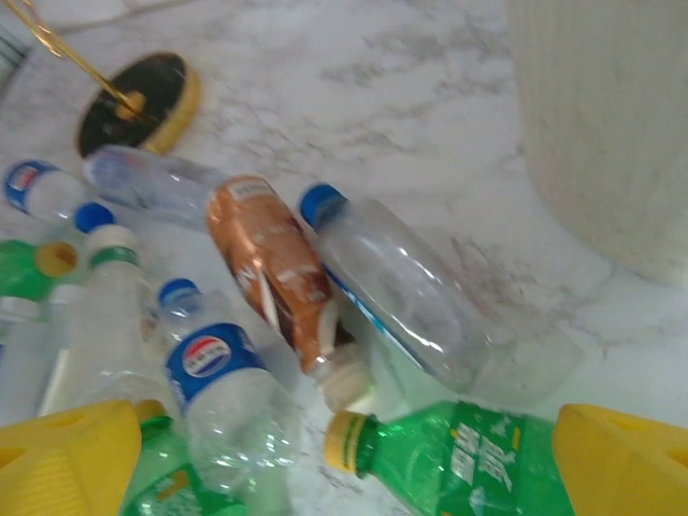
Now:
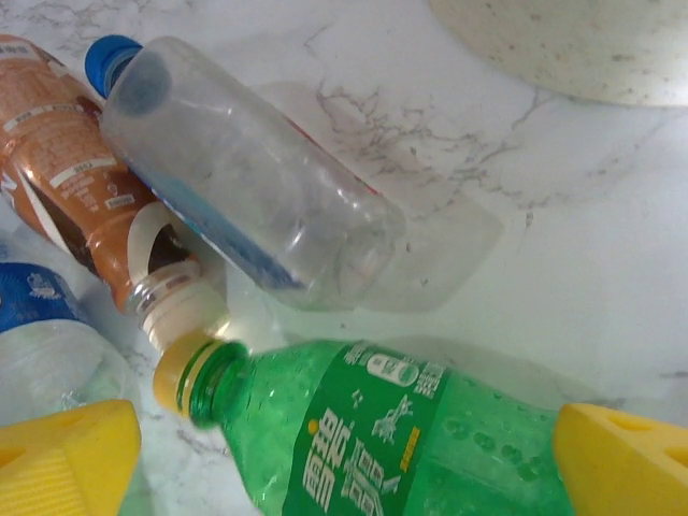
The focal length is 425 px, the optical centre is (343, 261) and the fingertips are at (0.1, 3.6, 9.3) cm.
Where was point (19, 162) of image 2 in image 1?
[260, 262]
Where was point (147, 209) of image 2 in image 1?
[331, 302]
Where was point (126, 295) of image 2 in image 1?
[311, 362]
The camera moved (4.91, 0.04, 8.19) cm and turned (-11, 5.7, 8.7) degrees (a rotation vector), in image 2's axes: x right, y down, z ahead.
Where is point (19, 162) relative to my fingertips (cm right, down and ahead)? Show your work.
Same point in image 1: (260, 262)
Lens distortion: small
With the camera's turn undone = (260, 262) rotated by (11, -5.7, -8.7) degrees = (208, 195)
Parallax in x = 208 - 19 = 189 px
Pixels from centre = 208 - 343 = -135 px
Depth = (focal length * move right - pixels from centre * move ahead) / parallax = (425 * 4.91 - (-135) * 8.19) / 189 = (2086.75 - (-1105.65)) / 189 = 3192.4 / 189 = 16.9 cm
Right of the camera ~ -13.1 cm
Down from the camera ~ -4.0 cm
From the fingertips = (right, down, depth) - fingertips = (-13.1, -4.0, 16.9) - (0.1, 3.6, 9.3) = (-13.2, -7.6, 7.6) cm
If I closed now, would that point be between the fingertips? no
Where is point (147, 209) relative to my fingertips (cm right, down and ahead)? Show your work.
Same point in image 1: (331, 302)
Lens distortion: small
With the camera's turn undone = (331, 302) rotated by (11, -5.7, -8.7) degrees = (289, 225)
Parallax in x = 289 - 147 = 142 px
Pixels from centre = 289 - 343 = -54 px
Depth = (focal length * move right - pixels from centre * move ahead) / parallax = (425 * 4.91 - (-54) * 8.19) / 142 = (2086.75 - (-442.26)) / 142 = 2529.01 / 142 = 17.8 cm
Right of the camera = (x - centre x) * depth / focal length = (147 - 343) * 17.8 / 425 = -8.2 cm
Down from the camera = (y - centre y) * depth / focal length = (209 - 261) * 17.8 / 425 = -2.2 cm
From the fingertips = (right, down, depth) - fingertips = (-8.2, -2.2, 17.8) - (0.1, 3.6, 9.3) = (-8.3, -5.8, 8.5) cm
If I closed now, would that point be between the fingertips? no
